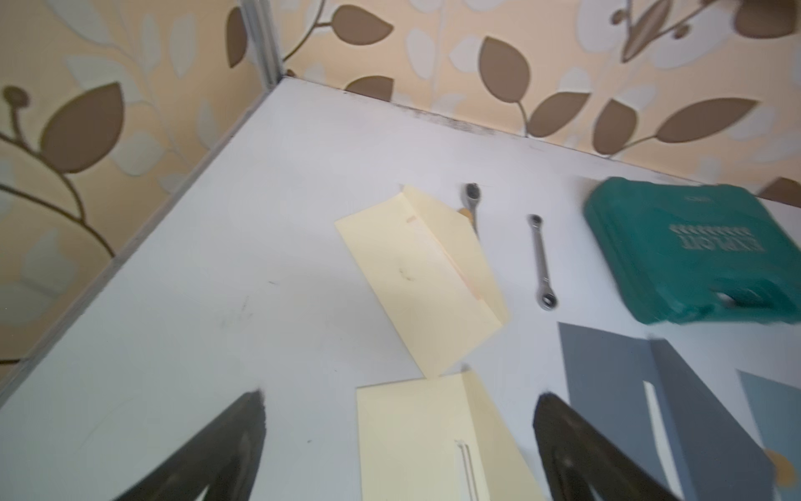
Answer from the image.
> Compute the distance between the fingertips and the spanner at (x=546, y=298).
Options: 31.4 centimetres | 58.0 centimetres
31.4 centimetres
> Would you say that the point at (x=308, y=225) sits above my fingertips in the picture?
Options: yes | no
yes
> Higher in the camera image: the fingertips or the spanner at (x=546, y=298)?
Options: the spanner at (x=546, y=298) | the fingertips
the spanner at (x=546, y=298)
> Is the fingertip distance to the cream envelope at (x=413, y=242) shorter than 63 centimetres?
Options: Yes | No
Yes
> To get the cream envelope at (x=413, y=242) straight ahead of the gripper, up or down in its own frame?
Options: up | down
down
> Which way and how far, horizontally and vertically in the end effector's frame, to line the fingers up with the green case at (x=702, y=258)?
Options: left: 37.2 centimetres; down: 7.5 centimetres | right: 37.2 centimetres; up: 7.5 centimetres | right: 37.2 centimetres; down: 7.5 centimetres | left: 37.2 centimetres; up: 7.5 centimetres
right: 37.2 centimetres; down: 7.5 centimetres
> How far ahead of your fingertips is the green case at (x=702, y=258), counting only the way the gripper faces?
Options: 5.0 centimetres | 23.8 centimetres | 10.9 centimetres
23.8 centimetres
